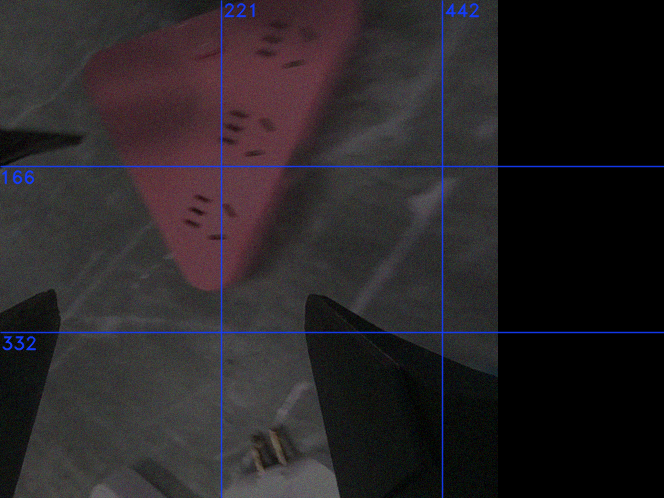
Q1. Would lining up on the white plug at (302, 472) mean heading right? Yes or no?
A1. Yes

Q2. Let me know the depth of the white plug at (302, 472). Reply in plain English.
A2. Roughly 20.6 cm from the viewpoint.

